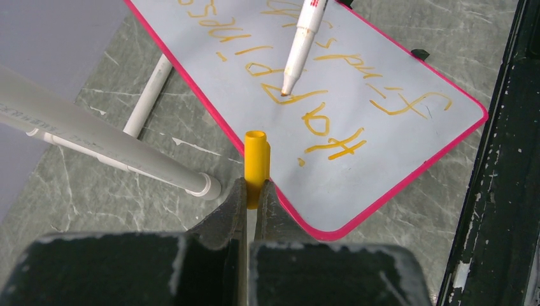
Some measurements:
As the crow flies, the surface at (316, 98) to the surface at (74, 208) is 18.4 in.
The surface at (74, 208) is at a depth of 19.0 in.
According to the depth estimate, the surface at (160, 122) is 19.3 in from the camera.
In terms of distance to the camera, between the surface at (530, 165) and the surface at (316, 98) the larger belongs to the surface at (530, 165).
